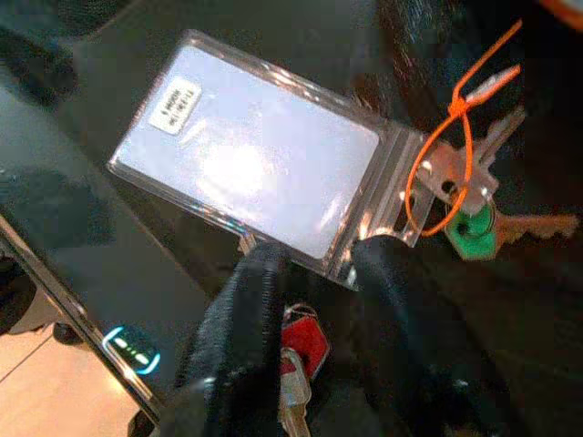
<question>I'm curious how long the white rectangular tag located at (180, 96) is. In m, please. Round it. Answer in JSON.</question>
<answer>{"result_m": 0.02}</answer>
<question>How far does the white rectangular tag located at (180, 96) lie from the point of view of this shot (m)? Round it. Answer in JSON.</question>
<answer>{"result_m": 0.13}</answer>
